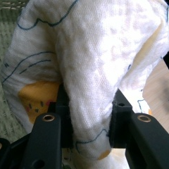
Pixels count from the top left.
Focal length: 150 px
Length of the straight line joining the point at (42, 41) and the cloth @ (100, 70)? Tell me briefly. -> Roughly 3.9 cm.
Length of the straight line joining the point at (122, 72) and the point at (77, 67)? Tell me briefly. -> Roughly 2.5 cm.
Length of the straight line joining the point at (84, 22) and the point at (78, 46)? Tell me briefly. -> Roughly 1.1 cm.
Length of the straight line joining the point at (36, 67) and the point at (72, 137)? Tell me briefly. -> Roughly 4.6 cm.
Give the depth of the cloth @ (100, 70) relative to the camera. Answer in a sentence. -> That's 7.5 cm.
How far does the camera sit from the point at (78, 46)? Answer in a sentence. -> I'd say 7.4 cm.
